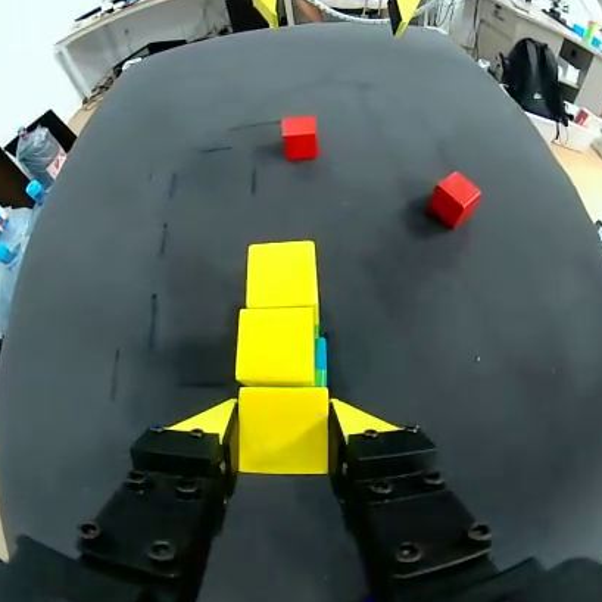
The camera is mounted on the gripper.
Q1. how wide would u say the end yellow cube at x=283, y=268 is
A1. I'd say 30 millimetres.

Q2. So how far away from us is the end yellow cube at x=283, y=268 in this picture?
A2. It's about 134 millimetres away.

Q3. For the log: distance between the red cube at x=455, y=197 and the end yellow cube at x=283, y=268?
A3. 165 millimetres

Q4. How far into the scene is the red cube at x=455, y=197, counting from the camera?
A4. The depth is 208 millimetres.

